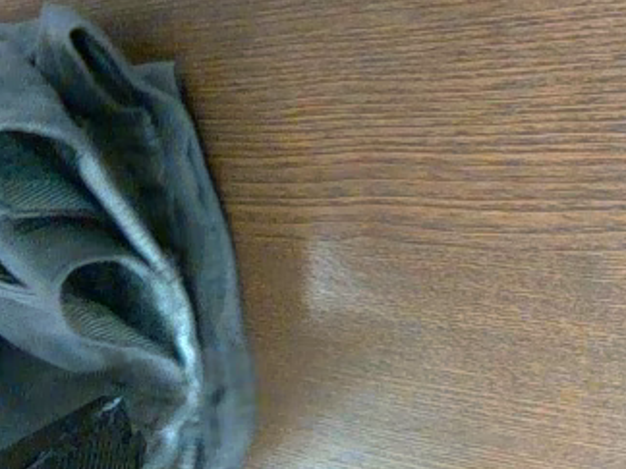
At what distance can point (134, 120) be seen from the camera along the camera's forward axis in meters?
0.288

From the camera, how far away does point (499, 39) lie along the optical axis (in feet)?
0.688

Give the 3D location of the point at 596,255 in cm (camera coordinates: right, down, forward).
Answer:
(9.9, 0.8, 20.7)

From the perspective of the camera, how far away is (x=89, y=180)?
270 mm

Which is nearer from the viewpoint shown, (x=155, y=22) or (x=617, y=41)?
(x=617, y=41)

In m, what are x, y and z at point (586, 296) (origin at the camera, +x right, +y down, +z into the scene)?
(0.097, 0.022, 0.212)

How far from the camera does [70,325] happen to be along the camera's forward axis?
279mm

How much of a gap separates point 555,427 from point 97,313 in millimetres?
194

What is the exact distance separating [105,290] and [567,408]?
205 millimetres

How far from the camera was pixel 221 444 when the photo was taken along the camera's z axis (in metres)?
0.316

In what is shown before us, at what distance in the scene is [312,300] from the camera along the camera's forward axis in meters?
0.283

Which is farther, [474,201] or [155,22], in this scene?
[155,22]

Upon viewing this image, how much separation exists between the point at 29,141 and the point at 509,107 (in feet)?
0.645

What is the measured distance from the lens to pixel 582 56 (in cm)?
19.5

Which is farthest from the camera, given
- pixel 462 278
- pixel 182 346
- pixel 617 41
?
pixel 182 346

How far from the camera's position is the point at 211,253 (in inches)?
11.64

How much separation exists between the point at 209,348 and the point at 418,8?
17.5cm

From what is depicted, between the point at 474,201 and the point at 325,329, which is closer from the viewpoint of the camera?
the point at 474,201

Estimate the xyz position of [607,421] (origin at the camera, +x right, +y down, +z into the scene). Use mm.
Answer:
(107, 69, 218)

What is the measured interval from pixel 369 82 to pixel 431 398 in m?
0.131

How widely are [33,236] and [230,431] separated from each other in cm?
12.6

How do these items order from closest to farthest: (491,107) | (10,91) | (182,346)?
(491,107), (10,91), (182,346)

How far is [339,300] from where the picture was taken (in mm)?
274
